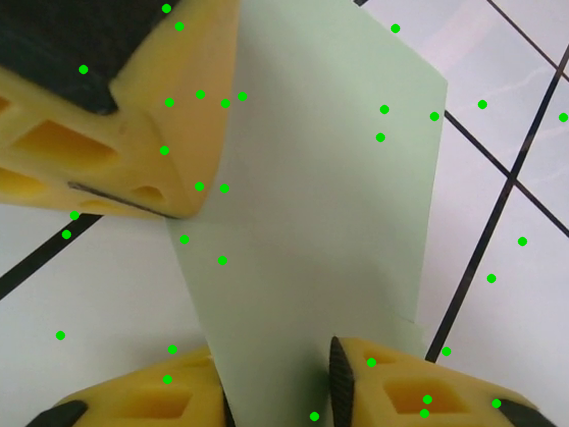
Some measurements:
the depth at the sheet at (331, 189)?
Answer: about 12.6cm
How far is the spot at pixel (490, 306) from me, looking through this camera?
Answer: about 14.2cm
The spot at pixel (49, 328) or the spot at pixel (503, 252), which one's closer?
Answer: the spot at pixel (49, 328)
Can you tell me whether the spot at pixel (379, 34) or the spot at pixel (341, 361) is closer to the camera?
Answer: the spot at pixel (341, 361)
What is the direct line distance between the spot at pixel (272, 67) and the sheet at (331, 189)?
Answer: about 4.6cm
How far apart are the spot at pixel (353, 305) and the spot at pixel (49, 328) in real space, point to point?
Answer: about 7.7cm
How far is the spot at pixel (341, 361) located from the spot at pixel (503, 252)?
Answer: about 10.2cm
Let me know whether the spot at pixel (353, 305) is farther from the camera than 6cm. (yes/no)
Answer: yes
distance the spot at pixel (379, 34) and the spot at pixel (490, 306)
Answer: about 11.7cm
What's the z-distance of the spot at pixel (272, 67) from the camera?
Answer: about 13.4cm
